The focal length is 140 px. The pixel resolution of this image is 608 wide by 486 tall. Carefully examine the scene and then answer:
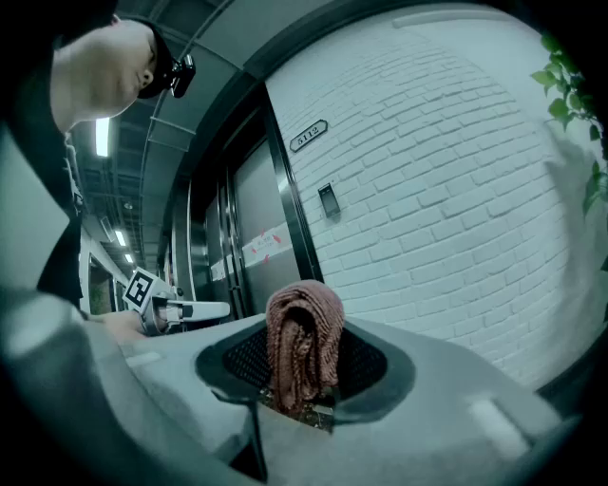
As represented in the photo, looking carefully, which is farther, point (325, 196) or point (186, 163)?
point (186, 163)

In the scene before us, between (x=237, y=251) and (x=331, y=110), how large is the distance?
1372 mm

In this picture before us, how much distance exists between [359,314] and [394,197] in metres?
0.501

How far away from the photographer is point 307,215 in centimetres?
72.2

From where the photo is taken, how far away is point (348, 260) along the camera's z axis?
0.596 meters

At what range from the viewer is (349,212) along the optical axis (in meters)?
0.603

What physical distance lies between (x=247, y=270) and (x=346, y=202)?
109.5cm

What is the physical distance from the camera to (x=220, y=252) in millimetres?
1623

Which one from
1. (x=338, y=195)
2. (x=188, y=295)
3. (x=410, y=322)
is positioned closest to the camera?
(x=410, y=322)

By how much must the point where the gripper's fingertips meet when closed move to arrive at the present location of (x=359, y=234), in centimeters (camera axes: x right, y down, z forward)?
(23.3, -8.5, 46.8)

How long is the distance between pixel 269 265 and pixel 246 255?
338mm

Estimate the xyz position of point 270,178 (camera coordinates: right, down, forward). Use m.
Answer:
(-0.304, -0.556, 1.172)

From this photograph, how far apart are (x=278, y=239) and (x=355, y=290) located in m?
0.690

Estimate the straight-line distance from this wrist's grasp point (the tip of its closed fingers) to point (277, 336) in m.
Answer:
0.041

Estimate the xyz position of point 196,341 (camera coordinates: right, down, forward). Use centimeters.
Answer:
(-5.5, 5.0, 5.3)

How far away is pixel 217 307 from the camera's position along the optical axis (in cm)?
19.1

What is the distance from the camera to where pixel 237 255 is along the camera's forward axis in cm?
131.7

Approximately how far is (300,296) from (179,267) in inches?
100.09

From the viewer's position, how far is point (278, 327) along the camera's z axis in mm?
68

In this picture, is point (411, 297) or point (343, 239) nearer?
point (411, 297)

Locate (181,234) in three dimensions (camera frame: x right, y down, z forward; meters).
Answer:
(-2.009, -0.126, 1.917)

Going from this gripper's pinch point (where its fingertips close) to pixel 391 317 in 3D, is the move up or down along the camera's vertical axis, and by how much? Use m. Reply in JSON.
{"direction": "down", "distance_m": 0.244}

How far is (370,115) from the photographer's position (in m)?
0.543

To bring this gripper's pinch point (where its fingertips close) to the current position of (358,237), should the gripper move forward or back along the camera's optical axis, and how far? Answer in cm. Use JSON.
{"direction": "forward", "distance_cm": 47.0}

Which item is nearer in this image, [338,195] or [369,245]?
[369,245]

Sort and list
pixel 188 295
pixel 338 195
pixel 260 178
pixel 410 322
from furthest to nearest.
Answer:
pixel 188 295 > pixel 260 178 > pixel 338 195 > pixel 410 322

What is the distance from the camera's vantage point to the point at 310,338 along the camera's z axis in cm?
6.9
